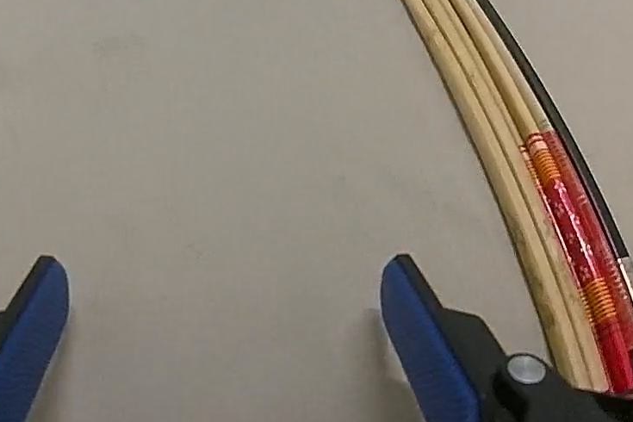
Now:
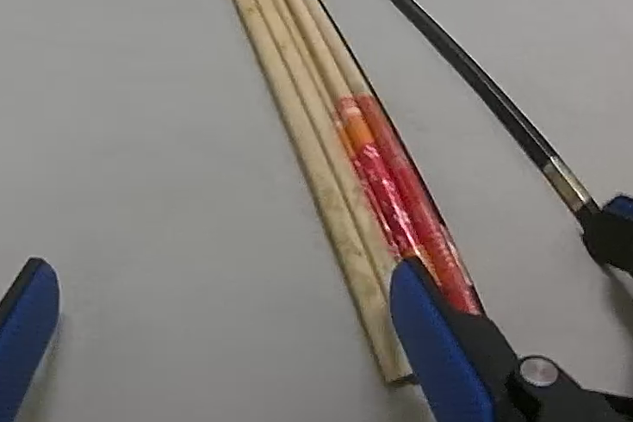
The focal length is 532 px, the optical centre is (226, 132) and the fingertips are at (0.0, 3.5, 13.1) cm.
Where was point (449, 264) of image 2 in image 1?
[622, 297]
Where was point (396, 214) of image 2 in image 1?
[581, 247]
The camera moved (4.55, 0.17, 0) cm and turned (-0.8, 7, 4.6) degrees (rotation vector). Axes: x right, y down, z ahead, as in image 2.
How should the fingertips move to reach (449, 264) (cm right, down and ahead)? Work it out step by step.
Match in image 1: (622, 297)
Lens distortion: too large to triangulate
Depth by eye ≈ 13.3 cm
Right of the camera ≈ 6.1 cm
Down from the camera ≈ 3.6 cm
Offset = (right, down, depth) − fingertips = (6.1, 3.6, 13.3) − (0.0, 3.5, 13.1) = (6.1, 0.1, 0.2) cm
Would the fingertips close on that exact spot? no
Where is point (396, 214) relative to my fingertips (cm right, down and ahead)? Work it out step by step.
Match in image 1: (581, 247)
Lens distortion: too large to triangulate
Depth by eye ≈ 14.4 cm
Right of the camera ≈ 4.8 cm
Down from the camera ≈ 2.3 cm
Offset = (right, down, depth) − fingertips = (4.8, 2.3, 14.4) − (0.0, 3.5, 13.1) = (4.8, -1.2, 1.3) cm
Would the fingertips close on that exact spot? no
